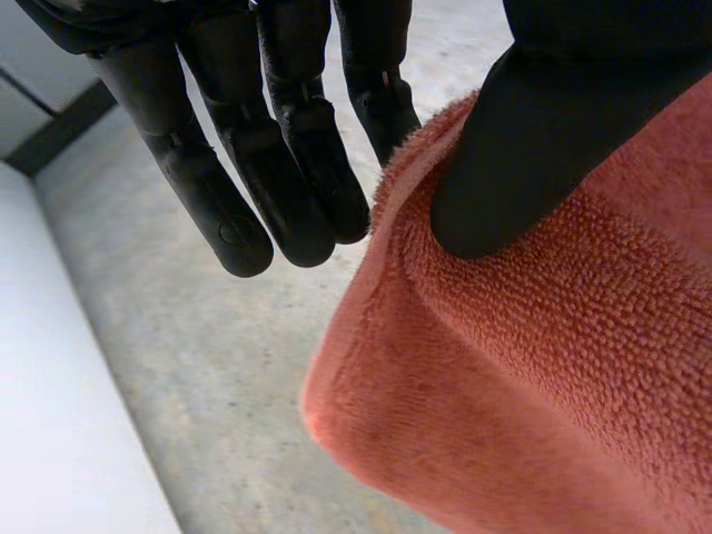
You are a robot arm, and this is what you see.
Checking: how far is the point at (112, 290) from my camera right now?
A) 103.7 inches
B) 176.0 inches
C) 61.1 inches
C
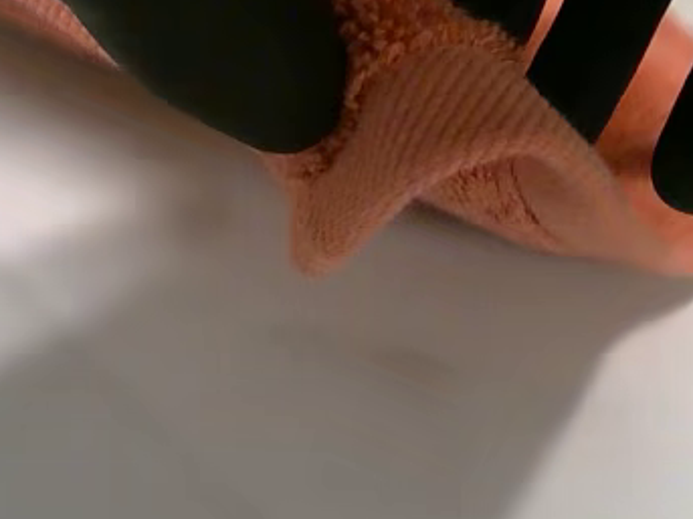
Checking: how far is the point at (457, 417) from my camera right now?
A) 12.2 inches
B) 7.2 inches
B
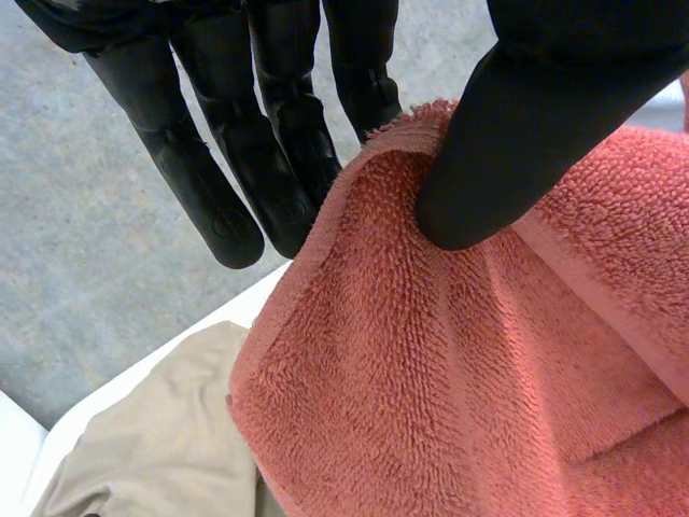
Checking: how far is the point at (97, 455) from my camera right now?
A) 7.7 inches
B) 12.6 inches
B
